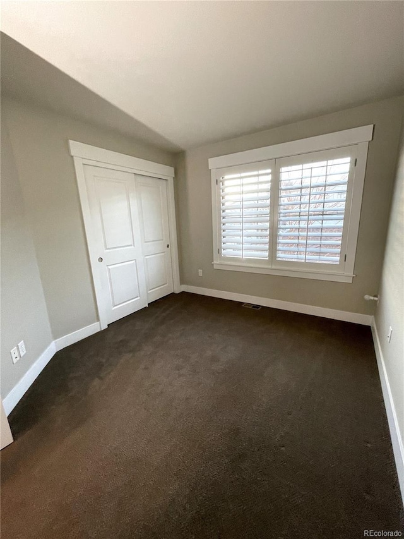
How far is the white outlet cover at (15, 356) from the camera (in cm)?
170.3
